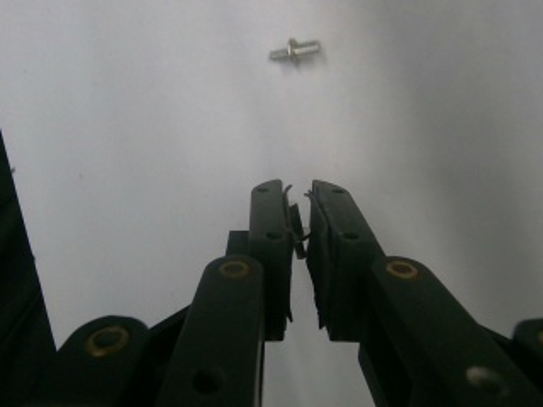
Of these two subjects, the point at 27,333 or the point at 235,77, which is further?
the point at 27,333

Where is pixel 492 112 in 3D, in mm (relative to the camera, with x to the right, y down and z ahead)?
(79, -32, 131)

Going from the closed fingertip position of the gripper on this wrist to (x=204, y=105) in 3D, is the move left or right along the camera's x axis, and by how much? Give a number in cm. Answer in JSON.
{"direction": "left", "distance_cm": 3.3}

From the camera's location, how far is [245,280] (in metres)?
0.069

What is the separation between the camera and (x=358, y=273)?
7.6 cm

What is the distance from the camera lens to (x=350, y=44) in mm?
137

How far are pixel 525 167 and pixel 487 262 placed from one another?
3.6 cm

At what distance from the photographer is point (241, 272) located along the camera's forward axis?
0.236 feet

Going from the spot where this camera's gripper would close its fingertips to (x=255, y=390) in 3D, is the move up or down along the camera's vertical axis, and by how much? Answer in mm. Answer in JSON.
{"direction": "down", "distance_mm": 18}

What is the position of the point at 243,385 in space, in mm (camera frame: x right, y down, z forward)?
(-4, 23, 47)

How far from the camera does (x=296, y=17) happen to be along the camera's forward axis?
0.460ft

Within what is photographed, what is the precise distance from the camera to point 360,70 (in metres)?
0.136

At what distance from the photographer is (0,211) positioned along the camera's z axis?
0.211m

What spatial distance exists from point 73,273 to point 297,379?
0.307 feet

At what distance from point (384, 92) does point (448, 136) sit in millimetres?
28

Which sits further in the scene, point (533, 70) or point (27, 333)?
point (27, 333)

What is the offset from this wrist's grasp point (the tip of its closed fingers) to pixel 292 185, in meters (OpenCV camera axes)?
(0.000, -0.013, 0.024)

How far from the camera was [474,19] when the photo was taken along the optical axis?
0.133 m

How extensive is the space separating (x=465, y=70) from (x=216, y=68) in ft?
0.301

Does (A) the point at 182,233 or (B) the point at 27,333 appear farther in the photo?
(B) the point at 27,333

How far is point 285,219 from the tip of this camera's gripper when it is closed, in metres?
0.026

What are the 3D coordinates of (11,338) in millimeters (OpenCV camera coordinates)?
(-147, 76, 206)

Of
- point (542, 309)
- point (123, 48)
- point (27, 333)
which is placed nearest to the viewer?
point (542, 309)

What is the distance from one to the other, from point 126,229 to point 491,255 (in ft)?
0.436

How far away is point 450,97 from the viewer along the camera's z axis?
0.435 ft

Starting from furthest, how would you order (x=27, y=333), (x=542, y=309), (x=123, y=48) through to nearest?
1. (x=27, y=333)
2. (x=123, y=48)
3. (x=542, y=309)

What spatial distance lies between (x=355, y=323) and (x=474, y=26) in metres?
0.119
